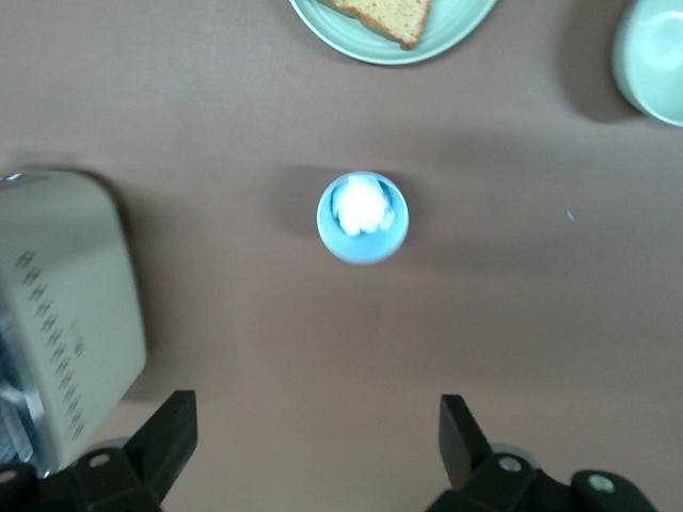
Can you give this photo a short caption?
A robot gripper reaches over a table set with several kitchen items.
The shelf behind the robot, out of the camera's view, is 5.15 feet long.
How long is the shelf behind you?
The shelf behind me is 5.15 feet long.
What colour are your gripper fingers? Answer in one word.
Black
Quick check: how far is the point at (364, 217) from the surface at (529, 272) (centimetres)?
It comes to 20.1 cm.
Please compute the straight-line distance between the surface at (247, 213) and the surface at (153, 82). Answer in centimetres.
15.0 cm
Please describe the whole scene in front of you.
You're looking down at a plain greyish-brown surface with a small blue container holding something white near the middle. A plate with a slice of bread is at the top, part of a pale green dish is at the top right, and a pale appliance-like object with rows of vents is on the left. Two dark gripper fingers reach in from the bottom edge.
